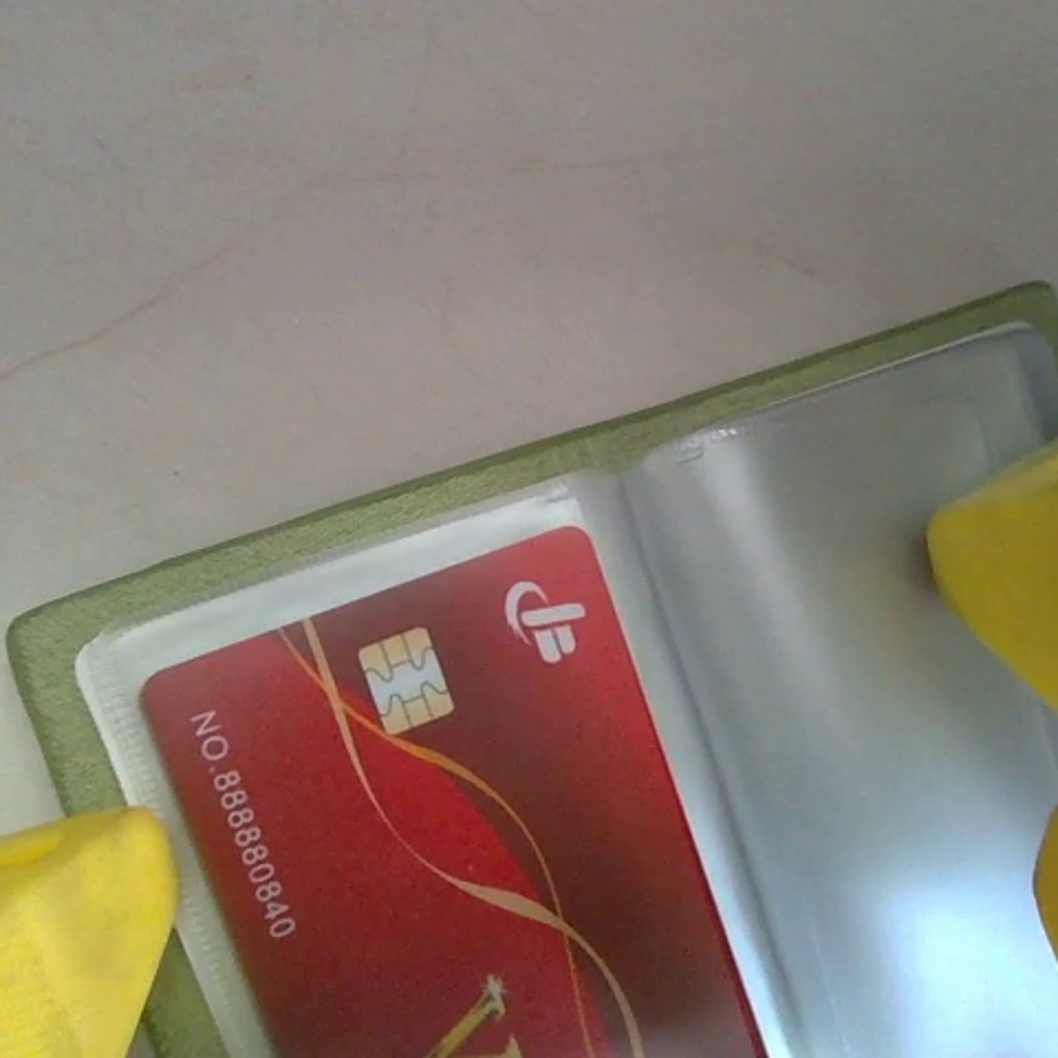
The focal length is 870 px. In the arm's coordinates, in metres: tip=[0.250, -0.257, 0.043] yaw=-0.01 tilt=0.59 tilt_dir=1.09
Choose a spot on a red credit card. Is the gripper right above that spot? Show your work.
Red credit card: at (422, 781)
Going straight down, the gripper lands at: (572, 822)
Offset right in the picture ≈ -0.019 m
Offset up in the picture ≈ 0.006 m
Picture right, in the arm's axes = (cos(yaw), sin(yaw)) = (cos(-0.01), sin(-0.01)) = (1.000, -0.010)
Picture up, in the arm's axes = (-sin(yaw), cos(yaw)) = (0.010, 1.000)
Move = offset right · picture right + offset up · picture up = -0.019 · (1.000, -0.010) + 0.006 · (0.010, 1.000) = (-0.019, 0.006) m
Target = tip + move = (0.250, -0.257) + (-0.019, 0.006) = (0.231, -0.251) m
Length of the move = √((-0.019)² + 0.006²) = 0.01992 m
Lined up (within 0.02 m)? 0.01992 < 0.02, so yes
